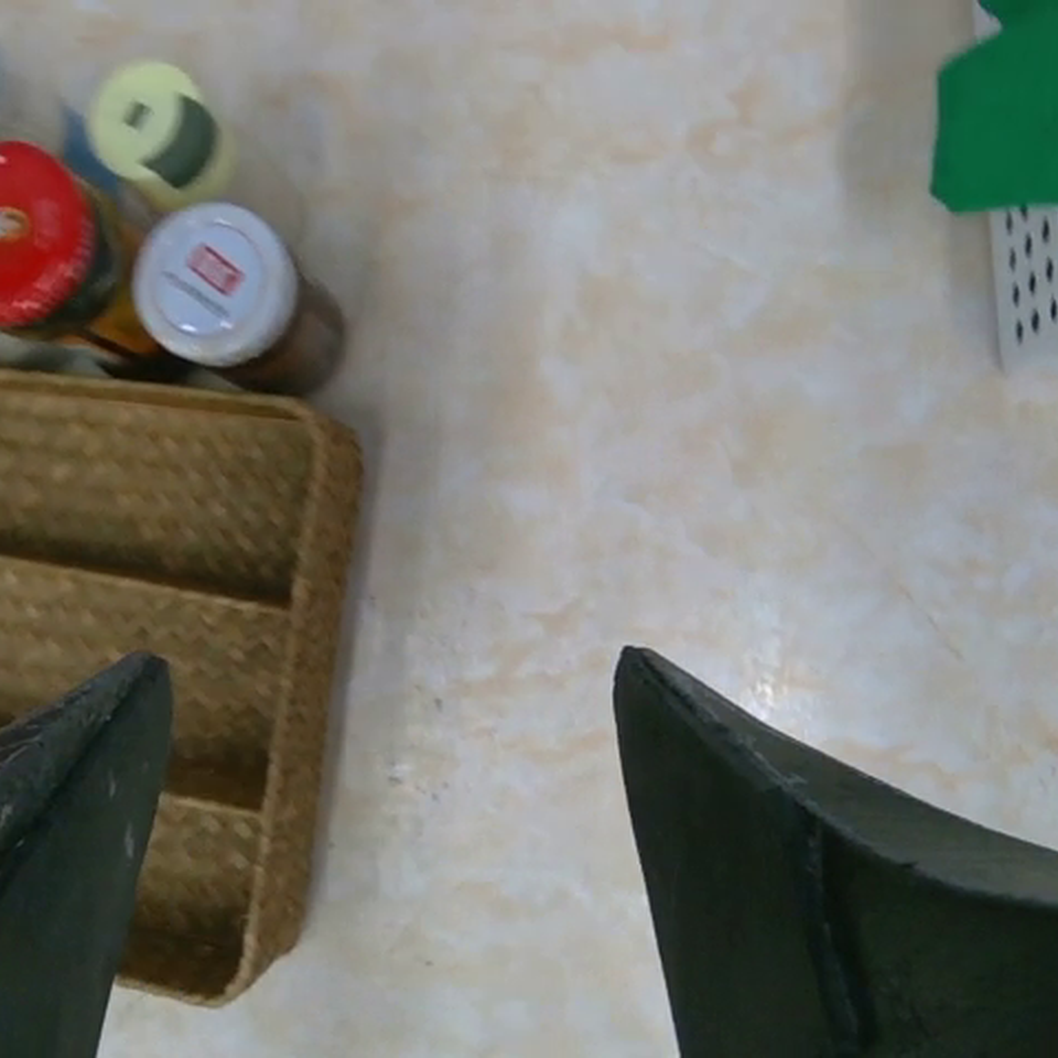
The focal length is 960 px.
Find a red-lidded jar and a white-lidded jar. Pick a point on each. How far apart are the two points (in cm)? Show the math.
Red-lidded jar: pixel (23, 241), depth ≈ 33.5 cm
White-lidded jar: pixel (239, 314), depth ≈ 36.2 cm
Offset across the image ≈ 7.4 cm
Depth offset = 36.2 - 33.5 = 2.7 cm
Straight-line distance = √(offset across the image² + depth offset²) = √(7.4² + 2.7²) = 7.9 cm
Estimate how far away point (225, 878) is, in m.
0.452
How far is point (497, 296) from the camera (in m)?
0.442
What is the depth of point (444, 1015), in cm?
43.3
